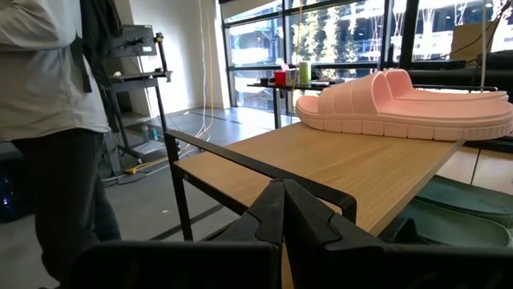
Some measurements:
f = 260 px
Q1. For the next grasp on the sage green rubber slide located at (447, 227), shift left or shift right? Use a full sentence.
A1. Relative to the end effector, the sage green rubber slide located at (447, 227) falls on the right.

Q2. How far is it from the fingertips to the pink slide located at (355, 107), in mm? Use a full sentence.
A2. The Euclidean distance from the gripper fingertips to the pink slide located at (355, 107) is 216 mm.

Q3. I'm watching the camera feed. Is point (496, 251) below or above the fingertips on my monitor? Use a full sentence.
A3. Point (496, 251) appears below the fingertips in the image.

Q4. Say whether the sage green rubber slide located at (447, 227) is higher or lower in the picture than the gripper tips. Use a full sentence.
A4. In the picture, the sage green rubber slide located at (447, 227) appears lower than the gripper tips.

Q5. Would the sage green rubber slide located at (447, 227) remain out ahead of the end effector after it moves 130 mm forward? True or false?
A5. True

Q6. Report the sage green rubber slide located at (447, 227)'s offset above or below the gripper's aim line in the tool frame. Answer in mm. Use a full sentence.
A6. The gripper's vertical error to the sage green rubber slide located at (447, 227), expressed in its own frame, is 160 mm down.

